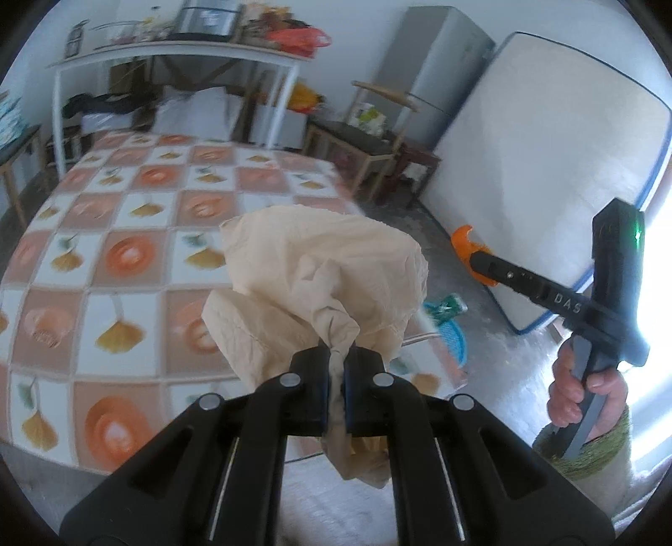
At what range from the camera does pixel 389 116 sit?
172.5cm

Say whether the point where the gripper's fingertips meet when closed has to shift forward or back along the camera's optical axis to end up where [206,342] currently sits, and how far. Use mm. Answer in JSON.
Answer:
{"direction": "forward", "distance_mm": 69}

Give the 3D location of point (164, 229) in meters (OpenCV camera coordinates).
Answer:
(-0.217, -0.047, 0.270)

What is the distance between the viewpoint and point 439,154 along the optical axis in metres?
1.745

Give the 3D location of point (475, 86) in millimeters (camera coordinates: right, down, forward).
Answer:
(1058, -1390, 1411)

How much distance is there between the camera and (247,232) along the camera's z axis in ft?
0.479

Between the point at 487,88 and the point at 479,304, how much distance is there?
156.3 centimetres

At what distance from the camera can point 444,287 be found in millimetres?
1243

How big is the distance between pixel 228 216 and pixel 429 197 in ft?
5.834

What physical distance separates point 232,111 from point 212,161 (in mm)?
1129

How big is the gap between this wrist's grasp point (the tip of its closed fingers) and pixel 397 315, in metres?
0.034

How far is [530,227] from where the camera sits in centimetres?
114.9

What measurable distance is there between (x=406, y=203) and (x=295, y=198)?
1557 millimetres

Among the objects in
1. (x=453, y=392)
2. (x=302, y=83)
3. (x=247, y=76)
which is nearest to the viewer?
(x=453, y=392)

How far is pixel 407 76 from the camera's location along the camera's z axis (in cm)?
150.3

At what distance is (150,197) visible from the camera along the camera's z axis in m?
0.299

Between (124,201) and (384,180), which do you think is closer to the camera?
(124,201)

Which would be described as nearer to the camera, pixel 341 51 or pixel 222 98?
pixel 222 98

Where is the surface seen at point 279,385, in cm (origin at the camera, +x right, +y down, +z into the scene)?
(-1.8, 3.6, 7.2)

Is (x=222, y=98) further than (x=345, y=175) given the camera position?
No

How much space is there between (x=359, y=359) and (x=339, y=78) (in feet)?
8.017

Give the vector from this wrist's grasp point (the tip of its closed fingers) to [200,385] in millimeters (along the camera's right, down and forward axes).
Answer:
(-110, 60, 39)

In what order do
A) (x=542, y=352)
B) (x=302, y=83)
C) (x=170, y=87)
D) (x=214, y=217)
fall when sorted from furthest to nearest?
(x=302, y=83) → (x=542, y=352) → (x=170, y=87) → (x=214, y=217)

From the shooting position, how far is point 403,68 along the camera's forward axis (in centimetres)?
153.3

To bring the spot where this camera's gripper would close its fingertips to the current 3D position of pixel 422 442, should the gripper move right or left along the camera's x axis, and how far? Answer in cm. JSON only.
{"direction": "right", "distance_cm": 2.1}

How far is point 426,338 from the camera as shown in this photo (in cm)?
29.5

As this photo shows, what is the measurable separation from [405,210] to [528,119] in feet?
3.655
